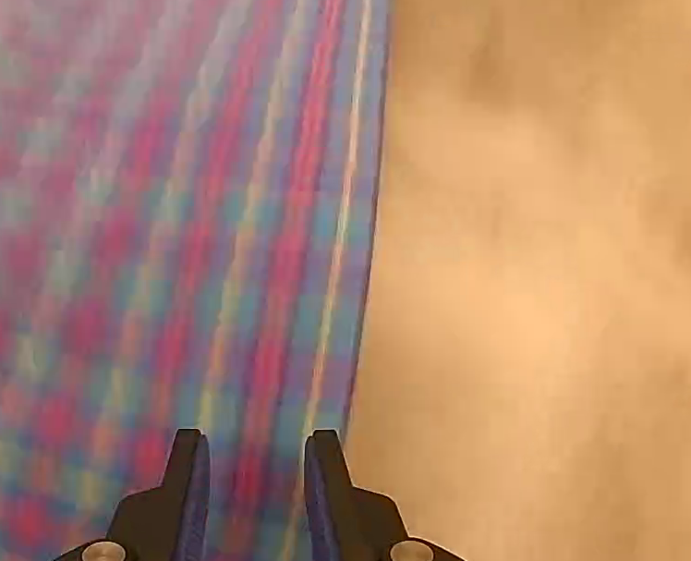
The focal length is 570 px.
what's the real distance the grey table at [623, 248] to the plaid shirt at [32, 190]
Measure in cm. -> About 20.6 cm, straight-line.
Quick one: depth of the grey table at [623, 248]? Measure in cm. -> About 19.7 cm from the camera.
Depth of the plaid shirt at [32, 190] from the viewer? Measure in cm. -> The depth is 15.6 cm.
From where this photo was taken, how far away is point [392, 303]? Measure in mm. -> Depth: 166 mm.
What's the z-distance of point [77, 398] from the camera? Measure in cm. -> 13.2 cm from the camera.
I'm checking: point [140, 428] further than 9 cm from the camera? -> yes
